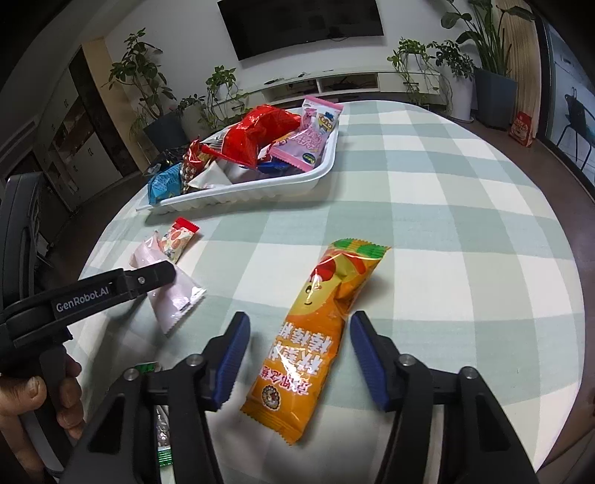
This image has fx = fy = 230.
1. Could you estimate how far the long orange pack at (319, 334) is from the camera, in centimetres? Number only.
11
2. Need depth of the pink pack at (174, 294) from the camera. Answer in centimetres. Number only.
16
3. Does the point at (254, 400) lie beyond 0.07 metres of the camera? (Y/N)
Y.
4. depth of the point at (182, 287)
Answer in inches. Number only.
7
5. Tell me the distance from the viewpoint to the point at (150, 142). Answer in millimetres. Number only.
2076
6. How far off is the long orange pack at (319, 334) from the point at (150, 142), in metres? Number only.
3.03
